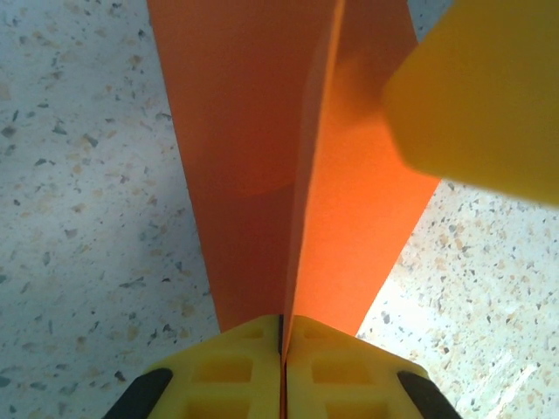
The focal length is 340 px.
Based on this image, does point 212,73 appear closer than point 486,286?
Yes

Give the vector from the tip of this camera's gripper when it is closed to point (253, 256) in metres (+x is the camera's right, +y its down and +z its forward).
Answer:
(-0.010, -0.019, 0.016)

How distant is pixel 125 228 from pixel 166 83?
0.05 meters

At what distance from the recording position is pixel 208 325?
10.3 cm

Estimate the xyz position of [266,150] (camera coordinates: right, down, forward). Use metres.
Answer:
(-0.004, -0.019, 0.113)

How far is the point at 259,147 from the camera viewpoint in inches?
4.43

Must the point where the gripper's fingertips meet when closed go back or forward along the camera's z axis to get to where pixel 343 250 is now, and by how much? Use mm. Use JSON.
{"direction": "forward", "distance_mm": 25}

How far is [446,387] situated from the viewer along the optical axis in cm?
12.2

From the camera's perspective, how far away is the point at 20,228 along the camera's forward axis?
0.09 m

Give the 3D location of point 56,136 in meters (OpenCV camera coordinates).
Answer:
(-0.064, -0.021, 0.097)

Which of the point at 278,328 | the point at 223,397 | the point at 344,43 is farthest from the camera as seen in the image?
the point at 344,43

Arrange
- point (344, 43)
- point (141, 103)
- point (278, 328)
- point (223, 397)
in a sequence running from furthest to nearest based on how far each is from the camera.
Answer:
point (344, 43) > point (141, 103) > point (278, 328) > point (223, 397)

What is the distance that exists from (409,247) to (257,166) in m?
0.06

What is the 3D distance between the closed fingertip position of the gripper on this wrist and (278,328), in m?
0.01

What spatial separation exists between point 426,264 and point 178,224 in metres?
0.09

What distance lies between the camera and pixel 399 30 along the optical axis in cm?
13.0

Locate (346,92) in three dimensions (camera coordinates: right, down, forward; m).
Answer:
(0.024, -0.042, 0.124)

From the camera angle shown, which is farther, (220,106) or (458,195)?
(458,195)

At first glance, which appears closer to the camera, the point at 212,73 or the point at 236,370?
the point at 236,370

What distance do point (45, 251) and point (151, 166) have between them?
0.04 m

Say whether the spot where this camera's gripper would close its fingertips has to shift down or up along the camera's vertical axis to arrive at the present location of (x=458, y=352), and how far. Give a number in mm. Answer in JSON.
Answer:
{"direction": "down", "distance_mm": 19}

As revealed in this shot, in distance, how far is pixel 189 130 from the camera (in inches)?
4.20

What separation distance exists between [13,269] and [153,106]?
0.197 ft

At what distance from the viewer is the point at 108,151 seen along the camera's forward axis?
0.10 meters

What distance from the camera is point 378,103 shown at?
126mm

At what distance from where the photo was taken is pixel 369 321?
0.382ft

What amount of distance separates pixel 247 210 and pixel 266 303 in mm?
30
